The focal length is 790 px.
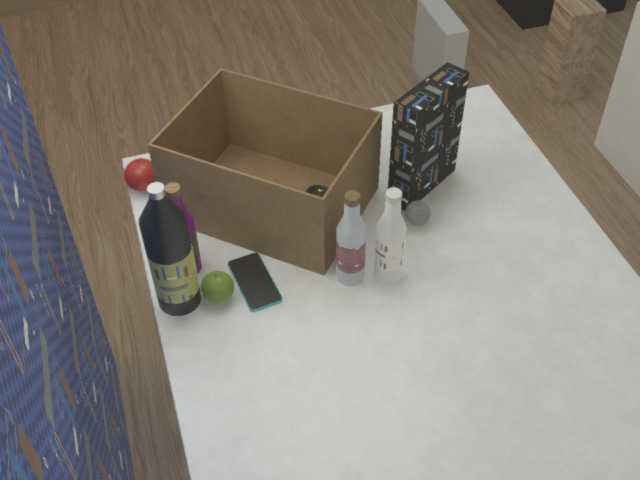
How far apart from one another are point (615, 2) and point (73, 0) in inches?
105.30

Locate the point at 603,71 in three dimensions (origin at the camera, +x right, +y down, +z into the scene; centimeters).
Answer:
(126.6, -75.3, 355.1)

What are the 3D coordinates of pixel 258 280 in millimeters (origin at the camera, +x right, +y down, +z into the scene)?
(-128, 84, 1657)

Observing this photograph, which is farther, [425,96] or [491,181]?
[491,181]

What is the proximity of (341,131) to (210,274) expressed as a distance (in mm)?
451

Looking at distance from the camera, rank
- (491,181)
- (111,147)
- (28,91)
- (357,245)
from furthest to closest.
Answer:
(28,91), (111,147), (491,181), (357,245)

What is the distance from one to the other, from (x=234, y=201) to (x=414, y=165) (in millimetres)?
395

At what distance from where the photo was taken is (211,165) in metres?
1.59

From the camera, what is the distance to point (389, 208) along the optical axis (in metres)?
1.52

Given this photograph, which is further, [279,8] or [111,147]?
[279,8]

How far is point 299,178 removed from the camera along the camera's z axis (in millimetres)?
1882

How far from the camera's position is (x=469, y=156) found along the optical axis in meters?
1.94

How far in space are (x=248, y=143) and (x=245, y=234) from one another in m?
0.33

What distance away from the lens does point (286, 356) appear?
153.4 cm

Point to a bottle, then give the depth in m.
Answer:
(169, 253), 1.472 m

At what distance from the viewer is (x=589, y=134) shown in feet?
10.65

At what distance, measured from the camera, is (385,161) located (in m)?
1.93

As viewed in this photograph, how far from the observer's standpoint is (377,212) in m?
1.80
